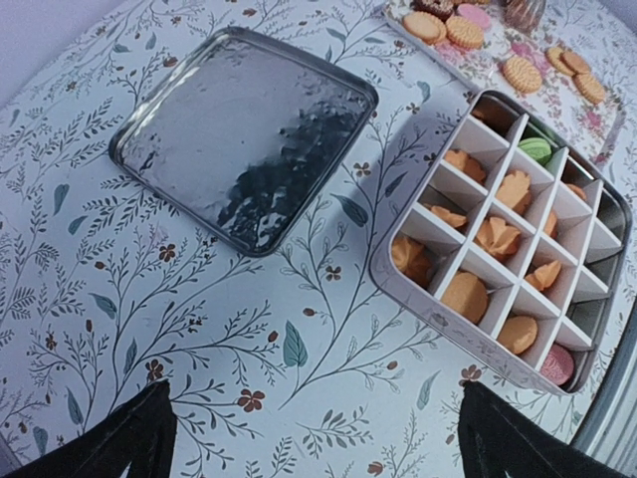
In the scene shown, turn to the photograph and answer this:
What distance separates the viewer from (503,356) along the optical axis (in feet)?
0.609

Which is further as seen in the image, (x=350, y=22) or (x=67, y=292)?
(x=350, y=22)

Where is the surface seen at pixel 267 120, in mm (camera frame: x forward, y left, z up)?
(275, 41, 96)

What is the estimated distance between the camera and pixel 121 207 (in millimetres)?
253

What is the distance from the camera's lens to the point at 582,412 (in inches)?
8.36

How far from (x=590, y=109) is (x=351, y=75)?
305 mm

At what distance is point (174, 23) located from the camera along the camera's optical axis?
316mm

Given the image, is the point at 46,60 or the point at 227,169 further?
the point at 46,60

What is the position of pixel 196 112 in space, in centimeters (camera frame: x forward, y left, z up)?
(27.8, 10.6, 10.9)

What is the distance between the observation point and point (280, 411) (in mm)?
216

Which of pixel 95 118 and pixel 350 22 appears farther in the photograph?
pixel 350 22

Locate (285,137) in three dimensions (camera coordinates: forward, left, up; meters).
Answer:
(0.271, 0.025, 0.079)

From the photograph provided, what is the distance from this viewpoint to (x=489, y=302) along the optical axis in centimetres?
21.7

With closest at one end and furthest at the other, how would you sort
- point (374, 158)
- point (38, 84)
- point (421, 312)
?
point (421, 312)
point (374, 158)
point (38, 84)

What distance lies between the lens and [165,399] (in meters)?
0.088

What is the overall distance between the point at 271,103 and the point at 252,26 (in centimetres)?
11.6

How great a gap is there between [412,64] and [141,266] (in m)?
0.311

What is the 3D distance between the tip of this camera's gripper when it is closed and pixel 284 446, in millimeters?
153

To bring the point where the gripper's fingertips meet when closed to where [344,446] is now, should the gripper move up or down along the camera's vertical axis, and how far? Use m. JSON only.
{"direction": "down", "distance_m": 0.099}

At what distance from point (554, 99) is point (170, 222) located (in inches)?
16.36

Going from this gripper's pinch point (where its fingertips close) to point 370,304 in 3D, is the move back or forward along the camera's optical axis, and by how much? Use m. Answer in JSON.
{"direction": "forward", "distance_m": 0.145}

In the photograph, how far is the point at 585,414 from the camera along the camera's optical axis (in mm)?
212

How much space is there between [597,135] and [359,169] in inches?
11.90

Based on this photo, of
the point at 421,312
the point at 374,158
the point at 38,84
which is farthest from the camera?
the point at 38,84

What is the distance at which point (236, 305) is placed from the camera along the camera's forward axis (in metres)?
0.236

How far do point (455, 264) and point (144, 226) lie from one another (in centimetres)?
23.1

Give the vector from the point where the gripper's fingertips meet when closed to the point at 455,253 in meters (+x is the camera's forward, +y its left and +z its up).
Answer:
(0.112, -0.089, 0.040)
